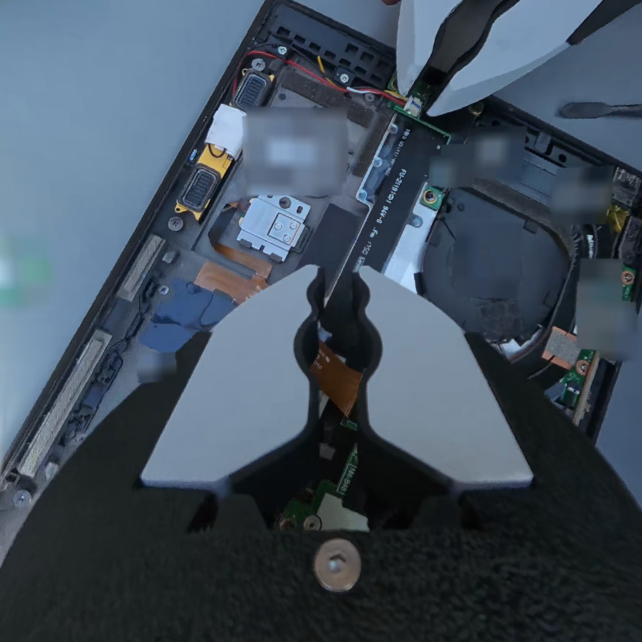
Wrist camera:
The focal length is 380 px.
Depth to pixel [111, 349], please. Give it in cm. Roughly 15.7 centimeters.
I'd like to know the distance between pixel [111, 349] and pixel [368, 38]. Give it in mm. Roughly 176 millimeters in a straight line.
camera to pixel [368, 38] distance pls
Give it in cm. Maybe 17.0 centimeters.
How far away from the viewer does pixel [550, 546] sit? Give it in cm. About 5.4 centimeters from the camera.
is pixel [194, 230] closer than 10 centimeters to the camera No
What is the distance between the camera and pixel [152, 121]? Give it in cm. I'd say 17.1 centimeters.
